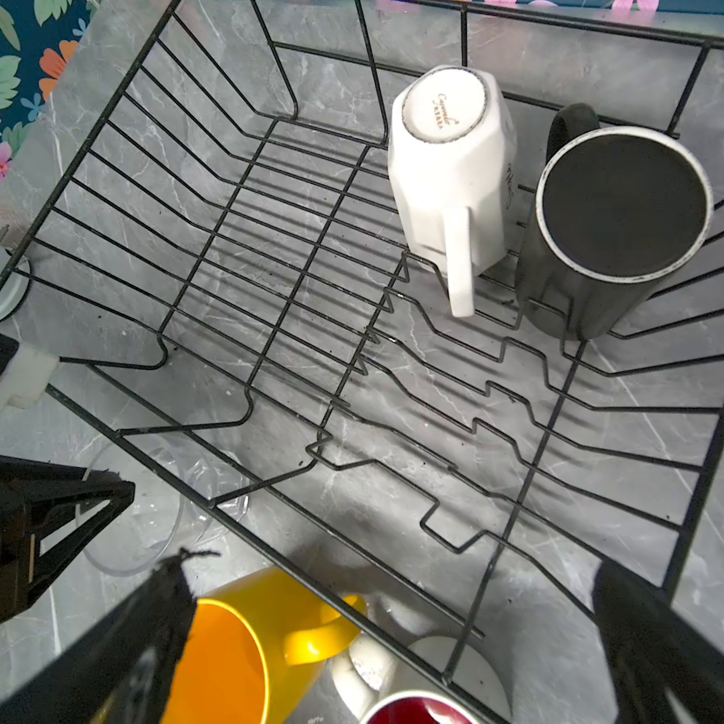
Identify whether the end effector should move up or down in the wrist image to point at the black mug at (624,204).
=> up
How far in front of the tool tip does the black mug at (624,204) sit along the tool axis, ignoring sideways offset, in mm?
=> 142
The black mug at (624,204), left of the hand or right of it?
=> right
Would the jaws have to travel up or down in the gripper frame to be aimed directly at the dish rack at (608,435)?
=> down
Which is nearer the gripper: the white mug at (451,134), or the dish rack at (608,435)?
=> white mug
